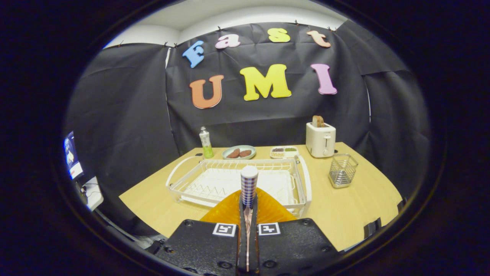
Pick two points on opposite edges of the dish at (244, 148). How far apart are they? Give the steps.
Real size ~ 20.7 cm
Edge pixels: (222, 152), (255, 151)
Size in the image = sqrt((255 - 222)**2 + (152 - 151)**2) = 33 px
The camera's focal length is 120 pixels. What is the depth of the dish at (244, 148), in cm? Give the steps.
Depth = focal length * real size / size in the image = 120 * 20.7 / 33 = 75.3 cm
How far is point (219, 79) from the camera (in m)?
0.843
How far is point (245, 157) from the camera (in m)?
0.637
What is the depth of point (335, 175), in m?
0.327
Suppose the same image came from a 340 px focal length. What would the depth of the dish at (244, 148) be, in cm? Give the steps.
Depth = focal length * real size / size in the image = 340 * 20.7 / 33 = 213.3 cm
